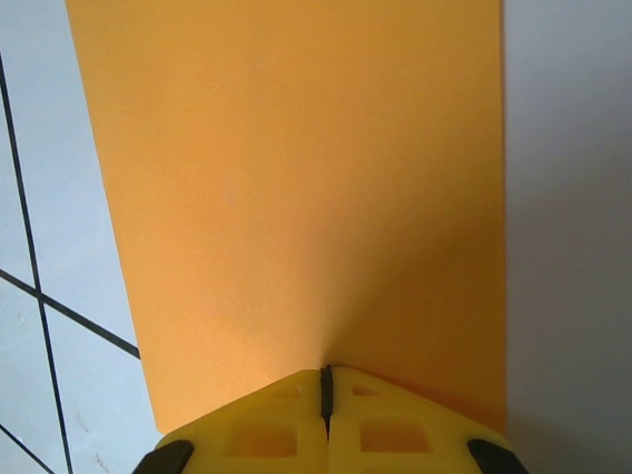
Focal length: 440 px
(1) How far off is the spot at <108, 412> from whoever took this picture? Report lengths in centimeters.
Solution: About 15.6 centimeters
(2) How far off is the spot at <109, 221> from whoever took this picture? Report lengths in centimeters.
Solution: About 12.2 centimeters
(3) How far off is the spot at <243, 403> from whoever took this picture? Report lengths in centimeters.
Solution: About 7.5 centimeters
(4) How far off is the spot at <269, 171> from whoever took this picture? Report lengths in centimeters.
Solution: About 8.7 centimeters
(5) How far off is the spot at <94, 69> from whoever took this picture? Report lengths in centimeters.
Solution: About 10.7 centimeters
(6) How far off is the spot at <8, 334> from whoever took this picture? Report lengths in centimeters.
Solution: About 18.7 centimeters
